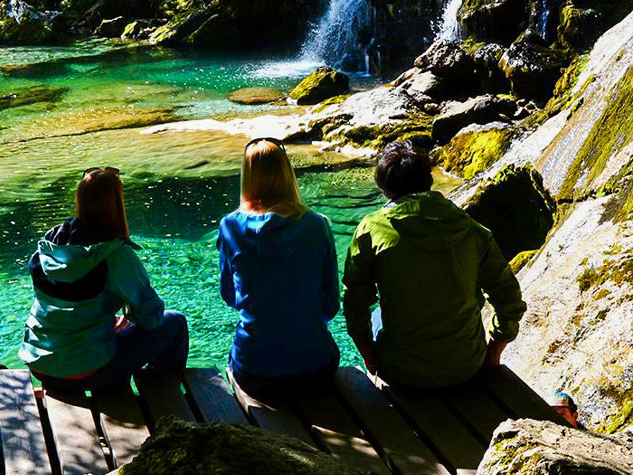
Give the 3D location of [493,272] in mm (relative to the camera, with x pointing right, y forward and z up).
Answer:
(823, 4039, -160)

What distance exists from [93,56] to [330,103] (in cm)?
1296

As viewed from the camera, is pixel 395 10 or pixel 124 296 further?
pixel 395 10

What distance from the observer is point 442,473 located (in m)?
3.33

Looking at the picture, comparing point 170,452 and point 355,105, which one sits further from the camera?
point 355,105

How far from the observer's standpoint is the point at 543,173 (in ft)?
29.7

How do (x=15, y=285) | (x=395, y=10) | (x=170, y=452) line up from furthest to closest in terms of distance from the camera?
(x=395, y=10), (x=15, y=285), (x=170, y=452)

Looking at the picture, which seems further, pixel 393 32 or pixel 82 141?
pixel 393 32

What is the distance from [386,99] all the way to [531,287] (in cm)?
878

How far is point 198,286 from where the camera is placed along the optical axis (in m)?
8.65

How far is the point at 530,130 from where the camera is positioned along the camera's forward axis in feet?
38.3

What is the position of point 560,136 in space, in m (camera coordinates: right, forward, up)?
(2.61, 9.21, 1.09)

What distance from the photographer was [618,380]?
4884 millimetres

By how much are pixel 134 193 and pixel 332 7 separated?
14835 millimetres

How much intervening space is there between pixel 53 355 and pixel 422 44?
1925 cm

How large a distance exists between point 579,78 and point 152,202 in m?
5.66

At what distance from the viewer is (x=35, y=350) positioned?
12.9ft

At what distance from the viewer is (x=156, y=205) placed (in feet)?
36.7

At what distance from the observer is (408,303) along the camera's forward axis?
155 inches

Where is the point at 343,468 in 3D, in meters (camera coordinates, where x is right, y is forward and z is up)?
(0.08, 2.50, -0.67)

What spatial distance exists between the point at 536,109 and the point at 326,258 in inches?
416

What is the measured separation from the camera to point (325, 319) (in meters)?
4.05

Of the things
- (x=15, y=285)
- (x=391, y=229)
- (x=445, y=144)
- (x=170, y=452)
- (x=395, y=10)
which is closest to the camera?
(x=170, y=452)
